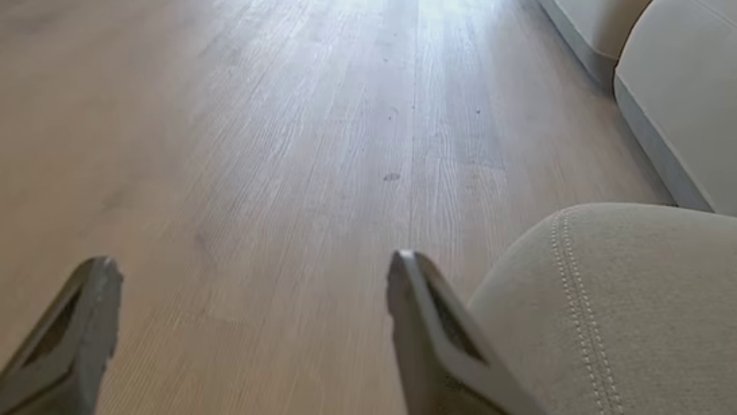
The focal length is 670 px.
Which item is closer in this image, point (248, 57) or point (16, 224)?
point (16, 224)

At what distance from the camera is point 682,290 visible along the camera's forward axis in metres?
0.414

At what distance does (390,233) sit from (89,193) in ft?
1.555

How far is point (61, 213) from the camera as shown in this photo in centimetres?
94.4

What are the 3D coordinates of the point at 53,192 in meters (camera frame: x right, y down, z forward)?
(-0.488, -0.021, 0.981)

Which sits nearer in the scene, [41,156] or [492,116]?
[41,156]

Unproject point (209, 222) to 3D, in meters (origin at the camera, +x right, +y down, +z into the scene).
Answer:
(-0.238, 0.025, 0.992)

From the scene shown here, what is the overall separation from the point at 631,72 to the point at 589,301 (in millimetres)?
1224

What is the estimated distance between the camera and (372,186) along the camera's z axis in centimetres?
117.5

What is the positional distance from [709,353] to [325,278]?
61.3cm

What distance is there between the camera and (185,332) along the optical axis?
796mm

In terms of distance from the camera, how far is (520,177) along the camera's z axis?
1300mm

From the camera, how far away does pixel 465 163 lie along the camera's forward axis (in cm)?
131.0

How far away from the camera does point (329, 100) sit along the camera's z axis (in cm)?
145.1

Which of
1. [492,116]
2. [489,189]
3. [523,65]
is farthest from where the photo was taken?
[523,65]

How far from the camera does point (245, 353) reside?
0.787m

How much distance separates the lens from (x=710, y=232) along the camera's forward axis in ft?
1.572

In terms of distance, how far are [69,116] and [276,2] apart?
0.998 metres

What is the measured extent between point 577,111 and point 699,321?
131.9cm

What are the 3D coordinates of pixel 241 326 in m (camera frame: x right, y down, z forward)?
(-0.156, 0.148, 0.825)

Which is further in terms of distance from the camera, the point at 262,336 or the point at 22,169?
the point at 22,169

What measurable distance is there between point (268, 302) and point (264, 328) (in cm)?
4.9

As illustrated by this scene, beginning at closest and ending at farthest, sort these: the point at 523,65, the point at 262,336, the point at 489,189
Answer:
the point at 262,336 < the point at 489,189 < the point at 523,65
